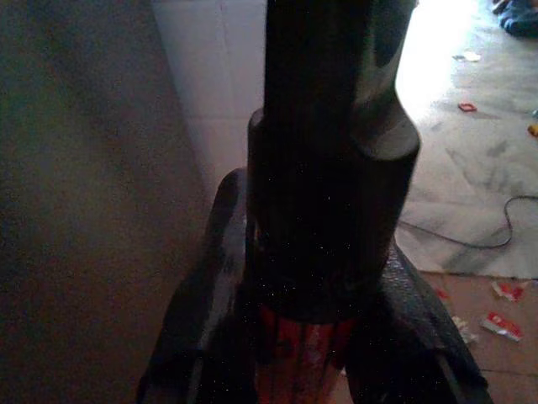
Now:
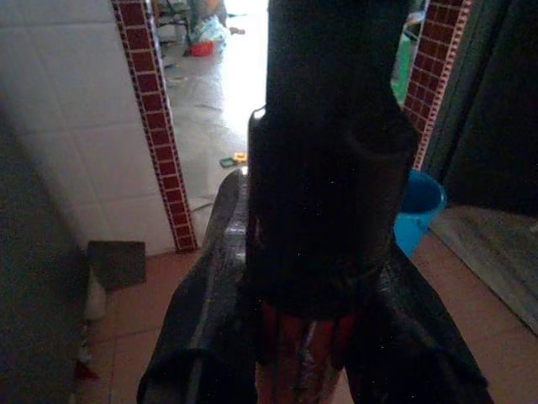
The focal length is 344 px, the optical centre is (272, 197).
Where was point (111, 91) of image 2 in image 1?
hidden
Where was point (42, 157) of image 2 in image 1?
[205, 144]
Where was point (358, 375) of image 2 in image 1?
on the gripper
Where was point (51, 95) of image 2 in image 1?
[229, 79]
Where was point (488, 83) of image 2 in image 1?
out of view
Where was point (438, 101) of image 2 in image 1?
out of view
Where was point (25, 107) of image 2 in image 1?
[201, 90]
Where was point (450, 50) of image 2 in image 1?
out of view
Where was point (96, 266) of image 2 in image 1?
hidden
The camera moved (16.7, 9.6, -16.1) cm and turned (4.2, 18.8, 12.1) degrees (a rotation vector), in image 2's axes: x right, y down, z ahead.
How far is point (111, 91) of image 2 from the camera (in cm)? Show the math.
Same point in image 1: hidden, so can't triangulate
Estimated depth: about 83.3 cm
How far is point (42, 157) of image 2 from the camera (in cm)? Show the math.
Same point in image 1: (205, 144)
Lens distortion: small
Without the rotation = (205, 144) rotated by (-4.2, -18.8, -12.1) degrees = (68, 194)
Shift in y = 194 - 157 = 37 px
Pixels from centre = 194 - 197 = -3 px
Depth = (focal length * move down - pixels from centre * move ahead) / shift = (344 * 9.6 - (-3) * (-16.1)) / 37 = (3302.4 - 48.3) / 37 = 3254.1 / 37 = 87.9 cm
